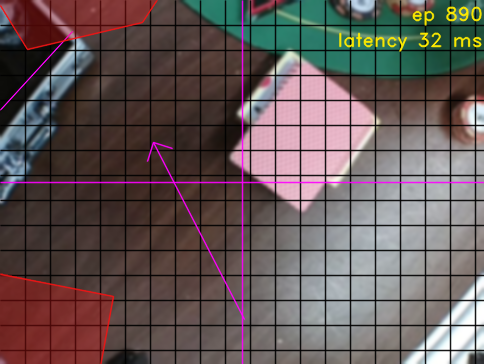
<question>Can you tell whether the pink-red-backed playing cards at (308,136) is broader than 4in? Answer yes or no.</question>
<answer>no</answer>
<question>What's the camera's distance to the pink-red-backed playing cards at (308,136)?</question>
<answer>10.4in</answer>
